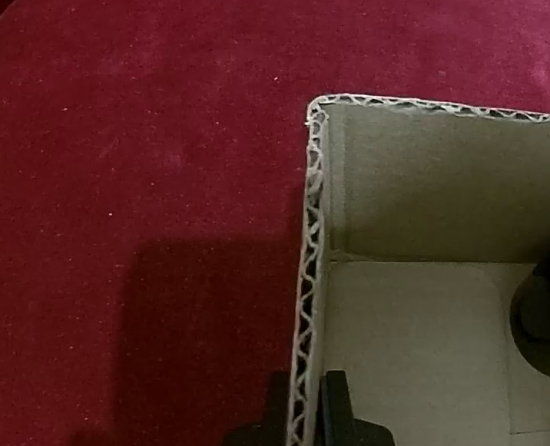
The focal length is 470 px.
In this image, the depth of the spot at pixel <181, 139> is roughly 18.9 centimeters.
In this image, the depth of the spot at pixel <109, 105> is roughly 20.8 centimeters.
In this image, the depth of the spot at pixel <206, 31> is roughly 23.0 centimeters.
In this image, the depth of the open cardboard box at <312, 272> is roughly 7.9 centimeters.
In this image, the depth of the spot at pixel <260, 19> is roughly 23.0 centimeters.
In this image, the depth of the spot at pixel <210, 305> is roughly 14.8 centimeters.
